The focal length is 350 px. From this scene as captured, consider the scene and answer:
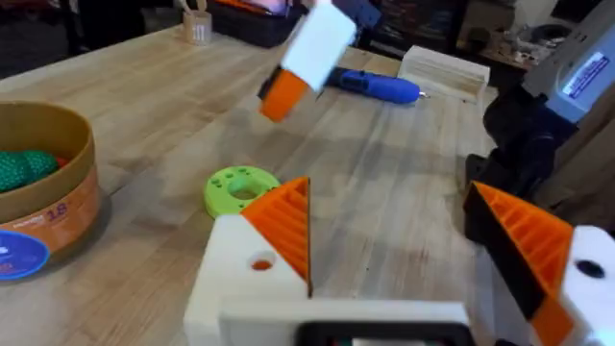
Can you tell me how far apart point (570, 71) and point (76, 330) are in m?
0.50

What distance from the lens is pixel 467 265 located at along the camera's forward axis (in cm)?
38.9

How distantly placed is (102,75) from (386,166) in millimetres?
496

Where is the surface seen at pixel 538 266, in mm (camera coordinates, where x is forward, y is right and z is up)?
(119, 80, -31)

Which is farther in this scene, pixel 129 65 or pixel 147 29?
pixel 147 29

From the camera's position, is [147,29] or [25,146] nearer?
[25,146]

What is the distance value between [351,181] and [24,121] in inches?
14.24

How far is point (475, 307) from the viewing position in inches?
13.67

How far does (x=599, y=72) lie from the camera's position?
1.128 feet

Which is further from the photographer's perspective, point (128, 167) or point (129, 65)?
point (129, 65)

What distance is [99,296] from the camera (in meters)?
0.29

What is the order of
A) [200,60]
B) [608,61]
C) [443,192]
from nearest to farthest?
[608,61] → [443,192] → [200,60]

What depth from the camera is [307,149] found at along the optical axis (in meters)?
0.52

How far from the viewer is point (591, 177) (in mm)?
1236

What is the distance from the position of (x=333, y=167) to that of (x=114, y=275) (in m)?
0.29

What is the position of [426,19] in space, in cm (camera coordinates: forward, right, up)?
(163.2, 56.6, 73.1)

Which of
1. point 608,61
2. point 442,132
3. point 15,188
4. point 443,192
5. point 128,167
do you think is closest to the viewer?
point 15,188

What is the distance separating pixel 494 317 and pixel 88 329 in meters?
0.36

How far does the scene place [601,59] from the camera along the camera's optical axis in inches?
13.33

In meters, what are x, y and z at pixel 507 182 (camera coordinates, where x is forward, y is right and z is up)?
(0.433, 0.251, -0.007)

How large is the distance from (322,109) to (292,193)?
494mm

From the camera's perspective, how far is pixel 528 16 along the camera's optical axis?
1632mm

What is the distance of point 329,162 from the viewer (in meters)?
0.50
